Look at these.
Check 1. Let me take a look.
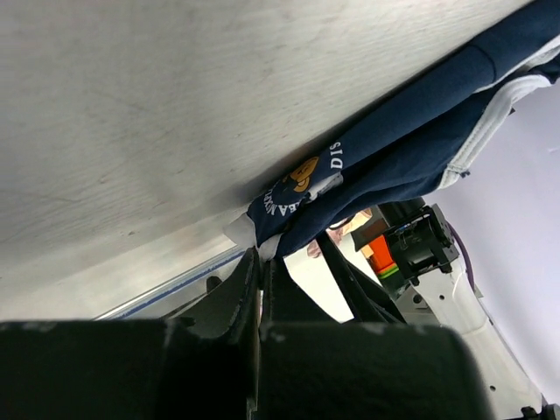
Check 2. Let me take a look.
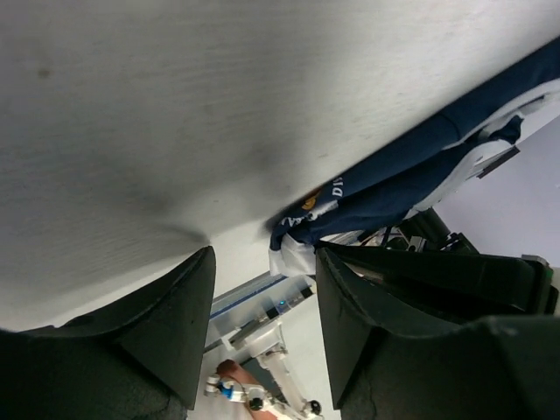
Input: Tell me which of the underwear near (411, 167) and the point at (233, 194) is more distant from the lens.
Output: the underwear near (411, 167)
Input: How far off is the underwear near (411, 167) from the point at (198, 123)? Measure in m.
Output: 0.124 m
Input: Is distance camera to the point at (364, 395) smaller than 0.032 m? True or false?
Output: false
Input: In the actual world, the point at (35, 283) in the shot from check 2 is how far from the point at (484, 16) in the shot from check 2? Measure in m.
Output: 0.153 m
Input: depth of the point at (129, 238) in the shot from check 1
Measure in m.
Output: 0.123 m
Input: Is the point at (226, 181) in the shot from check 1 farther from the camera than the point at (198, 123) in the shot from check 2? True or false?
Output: true
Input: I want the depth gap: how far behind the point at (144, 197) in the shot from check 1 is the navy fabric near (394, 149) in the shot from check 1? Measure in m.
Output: 0.052 m
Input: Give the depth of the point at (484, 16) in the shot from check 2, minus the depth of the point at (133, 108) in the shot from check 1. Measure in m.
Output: 0.046 m
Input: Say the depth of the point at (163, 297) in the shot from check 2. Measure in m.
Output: 0.091 m
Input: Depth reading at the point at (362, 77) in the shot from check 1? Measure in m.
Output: 0.099 m
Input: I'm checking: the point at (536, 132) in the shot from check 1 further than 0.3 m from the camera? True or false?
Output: true
